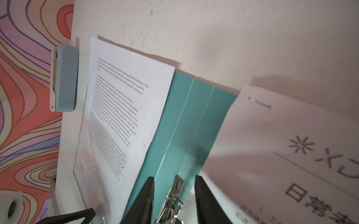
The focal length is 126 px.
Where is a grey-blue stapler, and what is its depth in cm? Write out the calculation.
Pixel: (65, 77)
Endpoints: (50, 77), (77, 78)
Size in pixels = √((77 - 50)² + (78 - 77)²) = 27 px
True size ≈ 6.4 cm
Depth = focal length × true size / size in pixels = 126 × 6.4 / 27 = 29.9 cm
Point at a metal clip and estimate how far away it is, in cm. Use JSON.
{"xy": [177, 186], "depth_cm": 11.9}
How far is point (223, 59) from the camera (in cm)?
9.8
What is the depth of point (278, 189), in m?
0.077
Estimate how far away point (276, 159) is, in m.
0.078
